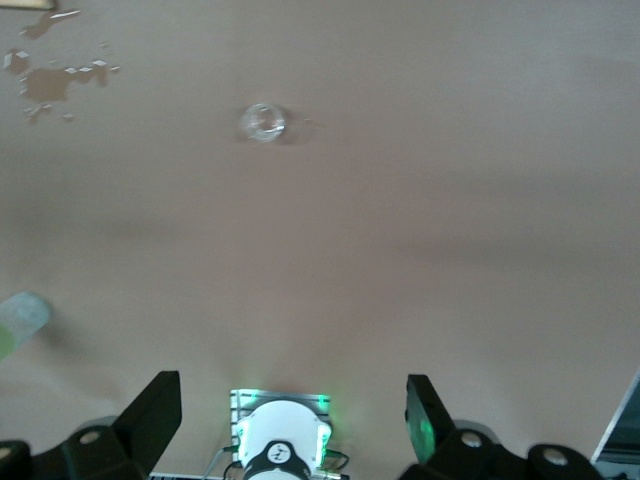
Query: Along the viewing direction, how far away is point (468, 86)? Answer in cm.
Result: ~53.6 cm
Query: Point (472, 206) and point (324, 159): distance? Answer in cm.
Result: ~24.3 cm
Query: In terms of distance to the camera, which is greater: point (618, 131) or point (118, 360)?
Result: point (118, 360)
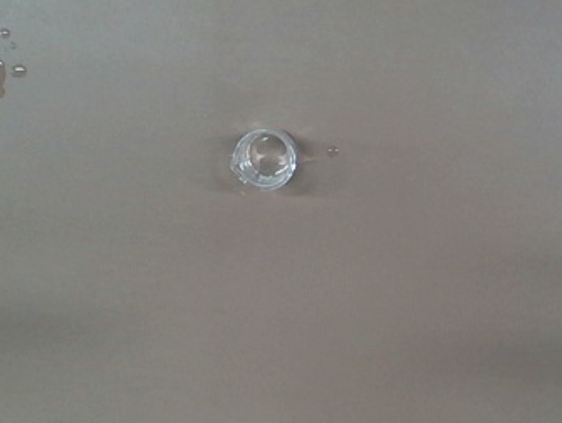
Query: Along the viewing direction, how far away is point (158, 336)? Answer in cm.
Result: ~62.4 cm
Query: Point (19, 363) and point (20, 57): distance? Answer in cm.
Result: ~28.4 cm
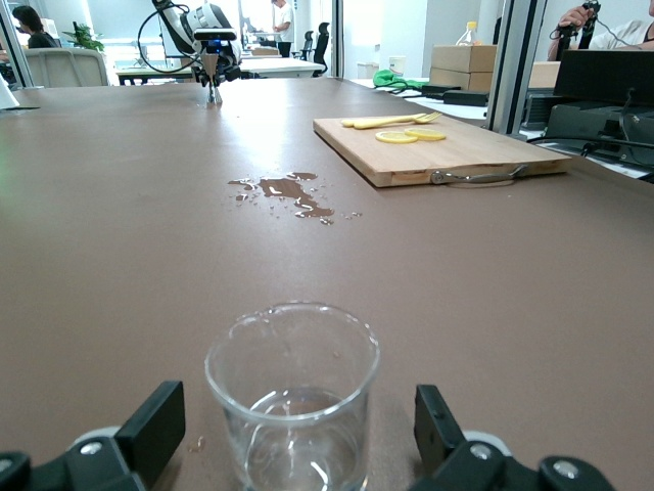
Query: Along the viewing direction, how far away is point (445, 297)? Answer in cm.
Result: ~23.8 cm
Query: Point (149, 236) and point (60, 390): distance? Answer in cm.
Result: ~15.9 cm
